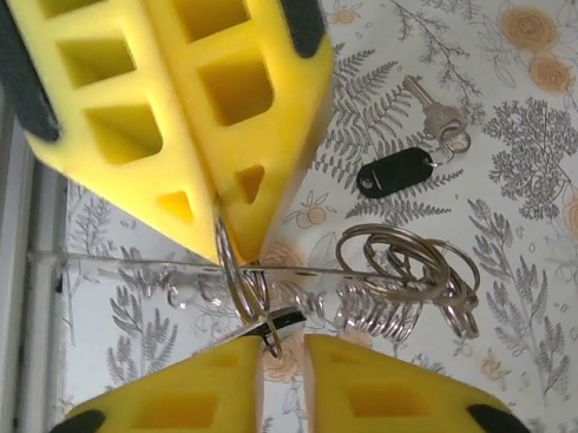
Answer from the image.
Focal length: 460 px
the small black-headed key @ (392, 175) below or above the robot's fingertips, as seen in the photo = Above
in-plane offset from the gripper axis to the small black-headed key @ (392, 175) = 7 cm to the right / 4 cm down
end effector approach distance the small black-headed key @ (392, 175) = 18 cm
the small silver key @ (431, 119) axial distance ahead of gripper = 21 cm
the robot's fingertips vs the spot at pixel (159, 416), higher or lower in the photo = Higher
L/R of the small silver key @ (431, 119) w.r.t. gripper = Right
